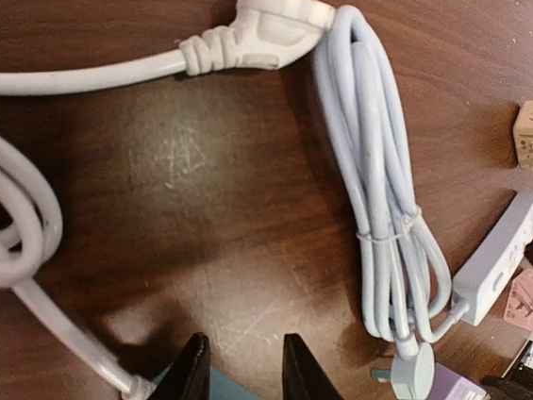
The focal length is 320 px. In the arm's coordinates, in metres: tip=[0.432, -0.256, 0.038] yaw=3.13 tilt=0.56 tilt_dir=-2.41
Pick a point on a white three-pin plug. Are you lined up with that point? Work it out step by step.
White three-pin plug: pixel (277, 18)
Going straight down, the gripper lands at: (214, 310)
Error right in the image ≈ 0.011 m
Error up in the image ≈ 0.106 m
Image right, in the arm's axes = (cos(yaw), sin(yaw)) = (cos(3.13), sin(3.13)) = (-1.000, 0.012)
Image up, in the arm's axes = (-sin(yaw), cos(yaw)) = (-0.012, -1.000)
Move = error right × image right + error up × image up = 0.011 × (-1.000, 0.012) + 0.106 × (-0.012, -1.000) = (-0.012, -0.106) m
Goal = tip + move = (0.432, -0.256) + (-0.012, -0.106) = (0.420, -0.362) m
Length of the move = √((-0.012)² + (-0.106)²) = 0.107 m
Lined up (within 0.02 m)? 0.107 ≥ 0.02, so no
